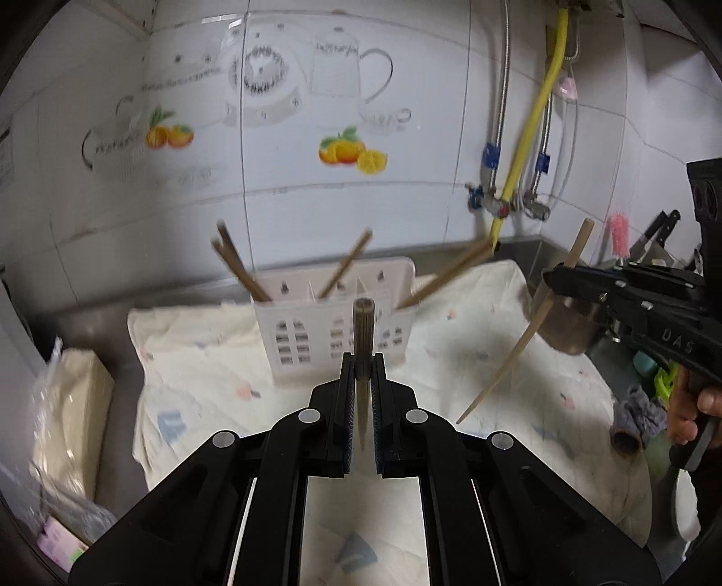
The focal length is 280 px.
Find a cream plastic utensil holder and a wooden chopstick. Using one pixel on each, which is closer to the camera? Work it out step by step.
Cream plastic utensil holder: pixel (307, 334), depth ~ 30.1 cm
Wooden chopstick: pixel (587, 224), depth ~ 12.3 cm
Comparison: 12.3 < 30.1
Closer to the camera: wooden chopstick
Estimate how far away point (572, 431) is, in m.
0.28
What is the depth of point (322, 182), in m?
0.35
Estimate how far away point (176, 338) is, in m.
0.33
